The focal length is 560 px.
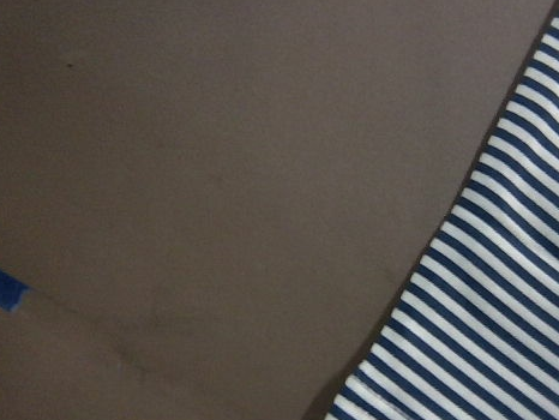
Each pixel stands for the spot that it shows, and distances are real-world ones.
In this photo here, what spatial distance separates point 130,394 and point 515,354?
0.120 metres

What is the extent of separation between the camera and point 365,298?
0.574ft

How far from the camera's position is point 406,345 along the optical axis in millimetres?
170

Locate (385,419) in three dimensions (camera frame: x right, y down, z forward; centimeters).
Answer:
(3.2, 6.3, 16.7)

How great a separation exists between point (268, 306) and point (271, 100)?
0.066m

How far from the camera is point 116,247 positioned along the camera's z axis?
0.181m

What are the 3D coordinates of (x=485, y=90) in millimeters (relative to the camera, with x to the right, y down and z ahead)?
(67, -39, 178)

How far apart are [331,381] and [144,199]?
0.271 ft

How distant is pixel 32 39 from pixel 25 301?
8.6 centimetres

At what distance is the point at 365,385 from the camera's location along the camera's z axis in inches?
6.67

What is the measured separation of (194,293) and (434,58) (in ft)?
0.355

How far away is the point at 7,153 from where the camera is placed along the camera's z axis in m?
0.187

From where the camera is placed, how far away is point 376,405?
168 millimetres

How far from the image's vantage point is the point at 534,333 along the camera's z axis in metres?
0.170

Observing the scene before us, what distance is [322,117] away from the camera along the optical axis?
0.592ft

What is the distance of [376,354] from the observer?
17.0 cm

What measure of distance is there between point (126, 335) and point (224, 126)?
0.073 metres

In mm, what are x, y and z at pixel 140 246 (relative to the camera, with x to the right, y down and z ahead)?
(-44, 12, 181)
